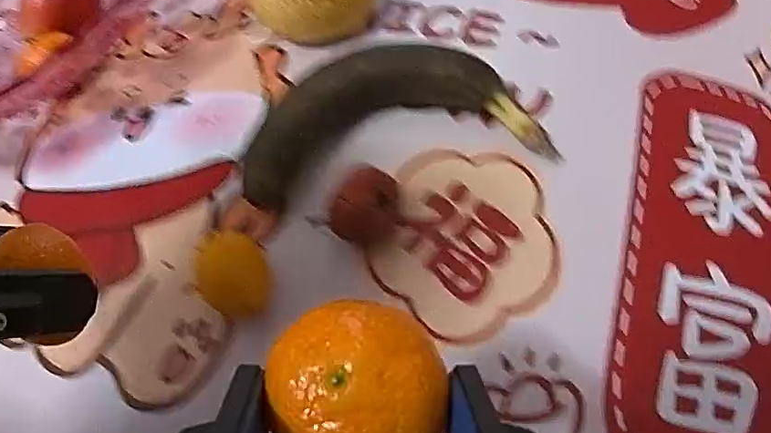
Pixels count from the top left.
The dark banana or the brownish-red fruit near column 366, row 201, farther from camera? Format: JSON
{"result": "dark banana"}
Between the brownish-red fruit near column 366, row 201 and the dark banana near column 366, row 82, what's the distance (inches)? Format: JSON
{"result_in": 2.8}
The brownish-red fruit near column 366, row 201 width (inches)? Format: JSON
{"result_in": 1.1}
